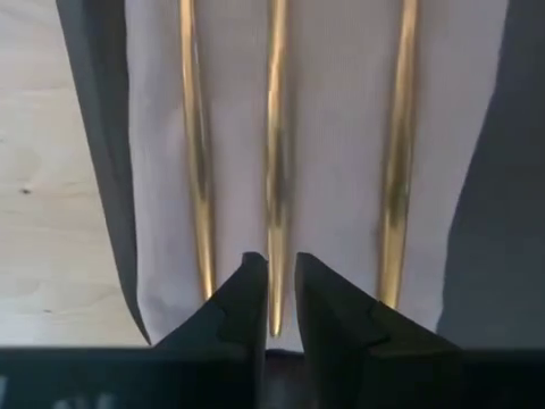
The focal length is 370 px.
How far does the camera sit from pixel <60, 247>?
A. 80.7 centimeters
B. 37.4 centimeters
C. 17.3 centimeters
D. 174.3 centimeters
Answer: C.
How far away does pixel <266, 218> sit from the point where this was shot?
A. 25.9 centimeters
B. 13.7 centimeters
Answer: B.
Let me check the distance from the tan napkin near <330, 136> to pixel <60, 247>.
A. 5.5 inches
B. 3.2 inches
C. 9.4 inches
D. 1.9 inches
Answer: A.
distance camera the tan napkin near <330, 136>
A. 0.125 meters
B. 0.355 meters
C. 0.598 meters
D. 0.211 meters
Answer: A.
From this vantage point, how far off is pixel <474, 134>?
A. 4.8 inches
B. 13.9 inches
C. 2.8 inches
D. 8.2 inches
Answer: A.
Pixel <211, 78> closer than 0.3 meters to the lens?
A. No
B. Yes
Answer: B.
